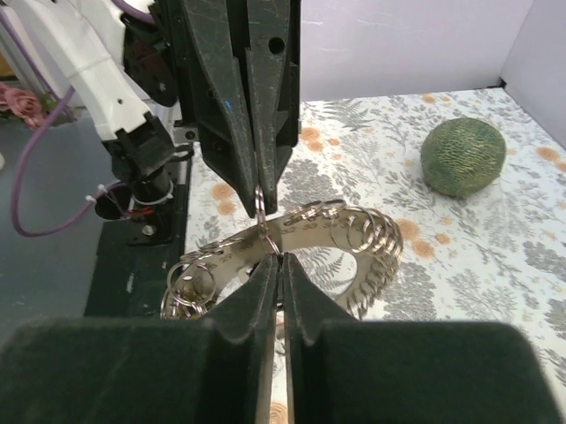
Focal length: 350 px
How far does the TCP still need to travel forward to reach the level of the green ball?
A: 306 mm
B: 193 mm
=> A: 306 mm
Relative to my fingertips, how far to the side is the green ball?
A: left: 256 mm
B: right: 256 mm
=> B: right: 256 mm
